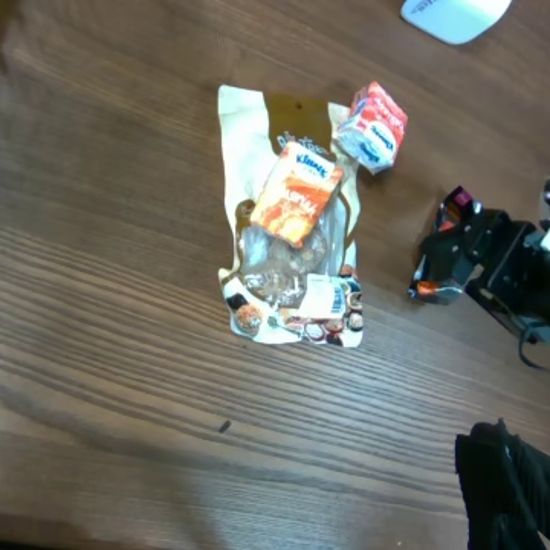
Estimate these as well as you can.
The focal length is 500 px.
(1) How far forward is the packet at (292,289), measured from the fingertips along where the gripper points in centimeters? No need to be exact. Just the number.
Solution: 31
(2) left or right to line up w/ the packet at (292,289)?
Solution: right
